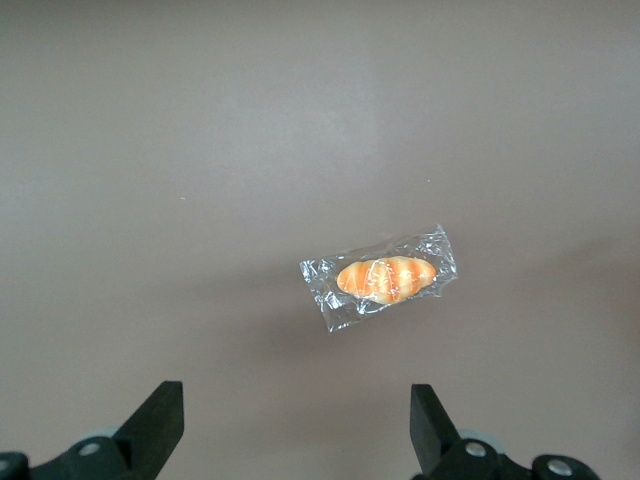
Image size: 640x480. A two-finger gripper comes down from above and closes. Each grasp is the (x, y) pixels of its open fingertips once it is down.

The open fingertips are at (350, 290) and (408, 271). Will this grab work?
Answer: No

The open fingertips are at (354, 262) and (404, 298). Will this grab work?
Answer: No

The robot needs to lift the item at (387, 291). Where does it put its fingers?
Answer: [[384, 248], [389, 310]]

